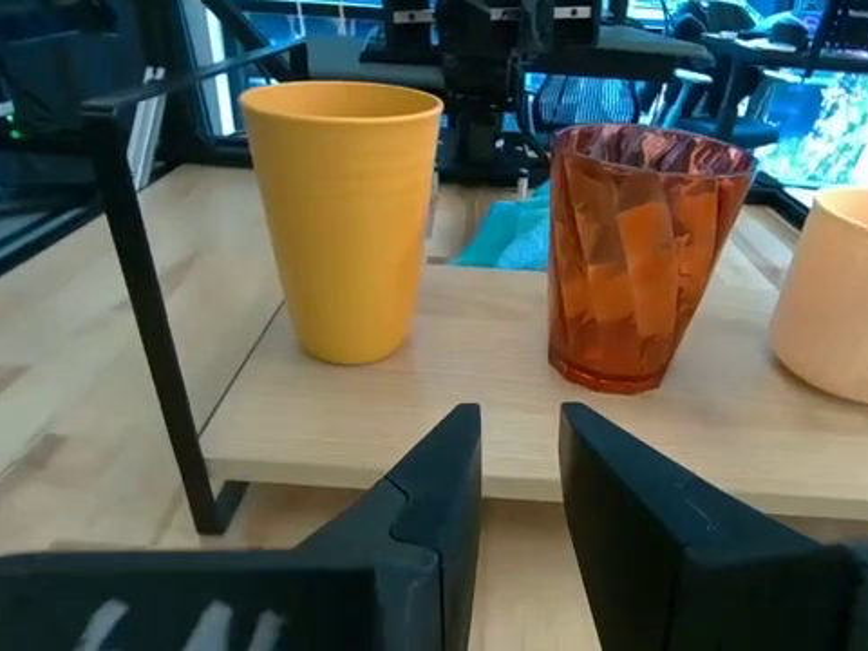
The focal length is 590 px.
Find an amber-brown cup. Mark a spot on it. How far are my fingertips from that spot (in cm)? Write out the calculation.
Where the fingertips would meet: pixel (530, 425), depth ≈ 10.9 cm
Amber-brown cup: pixel (651, 183), depth ≈ 22.5 cm
Ahead = object depth − fingertip depth = 22.5 − 10.9 = 11.6 cm
Right of the fingertips ≈ 5.8 cm
Down from the fingertips ≈ -7.3 cm
Total distance = √(ahead² + right² + down²) = √(11.6² + 5.8² + (-7.3)²) = 14.9 cm
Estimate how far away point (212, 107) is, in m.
0.77
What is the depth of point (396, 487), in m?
0.07
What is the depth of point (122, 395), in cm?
32.0
